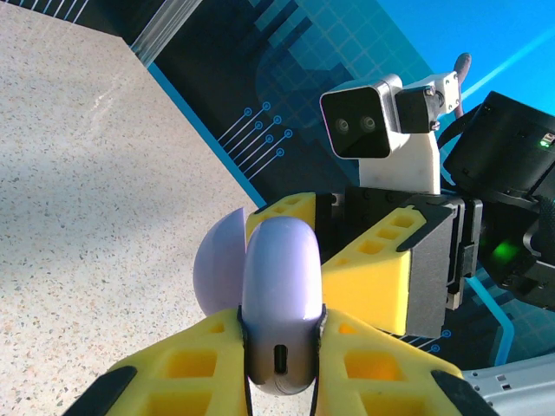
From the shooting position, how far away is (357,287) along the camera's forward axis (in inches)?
5.08

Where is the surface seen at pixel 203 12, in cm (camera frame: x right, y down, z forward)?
(-15.3, -40.4, 69.3)

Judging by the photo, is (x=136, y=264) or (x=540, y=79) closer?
(x=136, y=264)

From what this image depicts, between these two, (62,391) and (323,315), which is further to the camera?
(62,391)

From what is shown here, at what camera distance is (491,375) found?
39.0 centimetres

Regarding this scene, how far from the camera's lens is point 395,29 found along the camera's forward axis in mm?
601

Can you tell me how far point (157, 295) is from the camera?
0.366 metres

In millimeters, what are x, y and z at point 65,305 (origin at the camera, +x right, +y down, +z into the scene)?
(-182, 84, 287)

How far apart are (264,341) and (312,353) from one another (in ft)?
0.042

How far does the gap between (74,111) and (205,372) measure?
0.477 m

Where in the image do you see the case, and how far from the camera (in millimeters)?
(282,286), 80 millimeters

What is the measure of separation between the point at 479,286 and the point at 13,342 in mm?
727

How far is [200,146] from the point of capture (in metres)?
0.659

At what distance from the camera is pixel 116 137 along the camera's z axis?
477 mm

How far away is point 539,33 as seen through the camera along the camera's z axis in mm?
543

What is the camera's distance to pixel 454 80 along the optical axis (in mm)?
187

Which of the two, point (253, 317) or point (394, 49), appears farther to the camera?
point (394, 49)

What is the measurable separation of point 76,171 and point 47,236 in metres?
0.101
